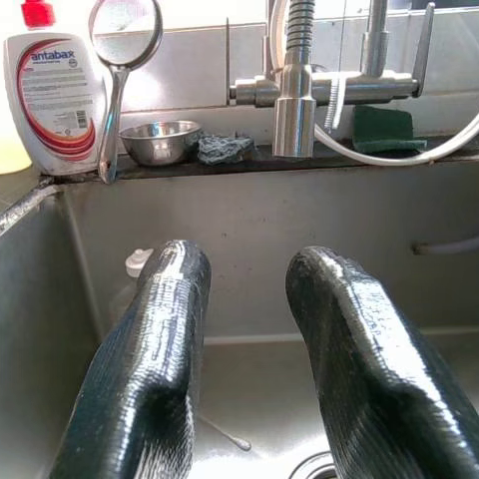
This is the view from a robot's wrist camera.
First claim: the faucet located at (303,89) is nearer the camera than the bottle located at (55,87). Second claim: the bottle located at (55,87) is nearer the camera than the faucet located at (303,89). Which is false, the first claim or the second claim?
the second claim
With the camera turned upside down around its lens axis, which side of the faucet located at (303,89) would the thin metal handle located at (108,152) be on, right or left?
right
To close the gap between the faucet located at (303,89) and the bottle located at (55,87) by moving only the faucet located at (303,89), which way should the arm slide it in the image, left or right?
left
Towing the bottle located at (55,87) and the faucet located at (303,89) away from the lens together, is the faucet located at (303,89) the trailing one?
yes
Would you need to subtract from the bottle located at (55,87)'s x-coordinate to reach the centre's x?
no
